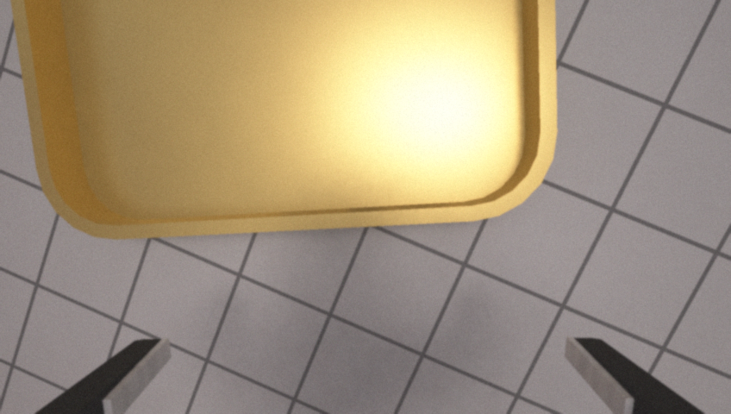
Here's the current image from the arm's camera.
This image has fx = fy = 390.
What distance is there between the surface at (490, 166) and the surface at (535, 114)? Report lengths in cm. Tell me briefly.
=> Estimated: 3.1 centimeters.
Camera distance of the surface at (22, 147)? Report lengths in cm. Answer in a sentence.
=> It's about 20.8 centimeters away.
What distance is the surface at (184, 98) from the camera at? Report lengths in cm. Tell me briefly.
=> Somewhere near 19.4 centimeters.
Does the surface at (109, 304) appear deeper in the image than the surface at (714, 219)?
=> Yes
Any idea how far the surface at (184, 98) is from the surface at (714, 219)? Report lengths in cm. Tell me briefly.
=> approx 26.1 centimeters
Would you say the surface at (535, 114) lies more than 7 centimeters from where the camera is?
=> Yes
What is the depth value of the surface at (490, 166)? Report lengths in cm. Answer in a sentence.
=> It's roughly 18.5 centimeters from the lens.
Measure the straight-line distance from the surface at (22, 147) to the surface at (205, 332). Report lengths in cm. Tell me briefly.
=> Roughly 13.9 centimeters in a straight line.
